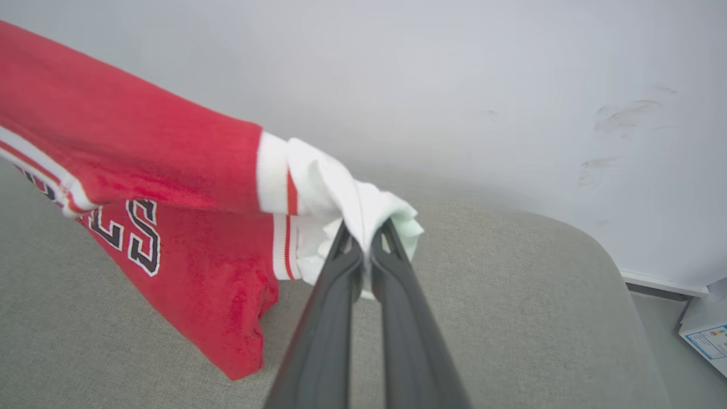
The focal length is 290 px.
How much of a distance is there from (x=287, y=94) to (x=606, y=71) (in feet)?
1.595

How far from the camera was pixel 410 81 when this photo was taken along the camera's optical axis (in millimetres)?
443

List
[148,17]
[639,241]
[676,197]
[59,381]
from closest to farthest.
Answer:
1. [59,381]
2. [148,17]
3. [676,197]
4. [639,241]

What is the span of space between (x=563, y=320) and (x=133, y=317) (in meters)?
0.435

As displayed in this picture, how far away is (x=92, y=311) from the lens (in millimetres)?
257

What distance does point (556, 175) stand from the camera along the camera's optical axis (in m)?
0.525

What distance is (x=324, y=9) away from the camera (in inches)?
15.24

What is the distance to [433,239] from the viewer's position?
1.158ft

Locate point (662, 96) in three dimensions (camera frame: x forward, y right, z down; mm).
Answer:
(388, 434, -156)

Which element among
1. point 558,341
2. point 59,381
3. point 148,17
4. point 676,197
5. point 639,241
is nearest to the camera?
point 59,381

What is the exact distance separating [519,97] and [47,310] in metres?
0.622

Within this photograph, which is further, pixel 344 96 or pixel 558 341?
pixel 344 96

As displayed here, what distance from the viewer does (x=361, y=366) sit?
25.4 cm

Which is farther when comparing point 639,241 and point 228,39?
point 639,241

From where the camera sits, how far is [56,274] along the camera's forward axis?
0.896 feet

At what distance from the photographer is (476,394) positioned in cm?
25.3

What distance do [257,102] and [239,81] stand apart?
0.044m

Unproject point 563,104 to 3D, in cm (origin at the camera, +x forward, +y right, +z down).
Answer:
(42.7, 30.6, -15.3)

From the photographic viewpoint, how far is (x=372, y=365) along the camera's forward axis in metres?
0.255

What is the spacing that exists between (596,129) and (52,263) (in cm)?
73.5

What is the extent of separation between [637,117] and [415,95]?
0.343m

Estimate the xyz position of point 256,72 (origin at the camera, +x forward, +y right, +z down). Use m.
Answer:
(0.473, -0.179, -0.222)

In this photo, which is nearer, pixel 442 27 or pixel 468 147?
pixel 442 27
